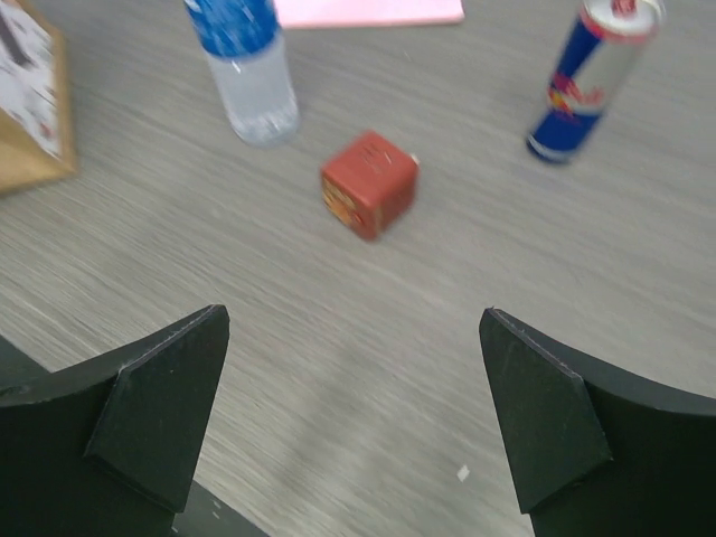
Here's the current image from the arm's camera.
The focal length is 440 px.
* **deeper of the spot at (321, 39) and the spot at (492, 416):** the spot at (321, 39)
* **measured depth of the spot at (149, 311):** 34.6 centimeters
* **the spot at (60, 220) z distance from camera:** 38.7 centimeters
* **the spot at (85, 226)/the spot at (449, 351) farther from lens:** the spot at (85, 226)
